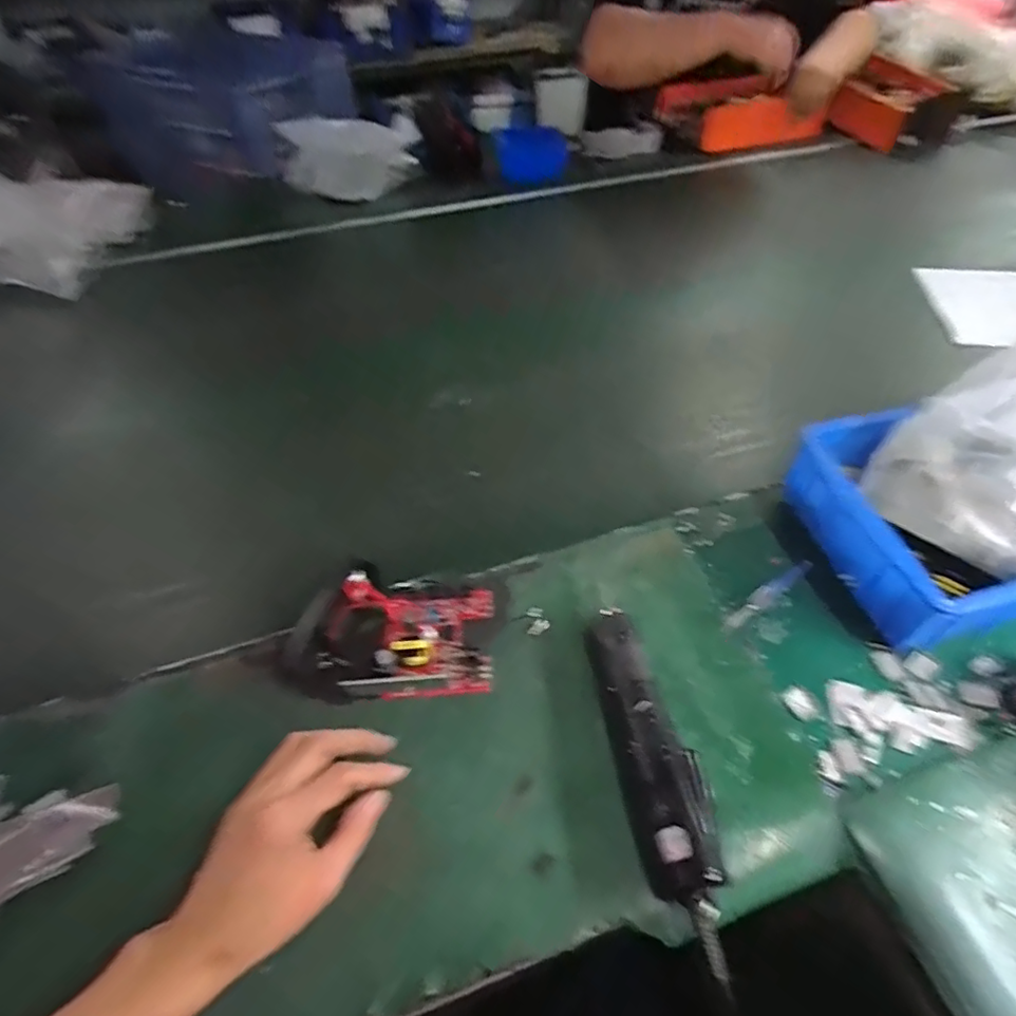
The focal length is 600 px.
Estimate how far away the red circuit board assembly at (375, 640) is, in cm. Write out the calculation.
Edge pixels: (282, 648), (491, 661)
Physical size across the view ≈ 16.9 cm
Size in pixels = sqrt((491 - 282)^2 + (661 - 648)^2) = 209 px
Distance from the camera = focal length * physical size / size in pixels = 600 * 16.9 / 209 = 48.5 cm
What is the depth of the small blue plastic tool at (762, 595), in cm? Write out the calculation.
Edge pixels: (724, 627), (812, 563)
Physical size across the view ≈ 9.6 cm
Size in pixels = sqrt((812 - 724)^2 + (627 - 563)^2) = 109 px
Distance from the camera = focal length * physical size / size in pixels = 600 * 9.6 / 109 = 52.8 cm
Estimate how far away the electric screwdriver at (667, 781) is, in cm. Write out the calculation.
Edge pixels: (627, 618), (724, 996)
Physical size across the view ≈ 27.3 cm
Size in pixels = sqrt((724 - 627)^2 + (996 - 618)^2) = 390 px
Distance from the camera = focal length * physical size / size in pixels = 600 * 27.3 / 390 = 42.0 cm
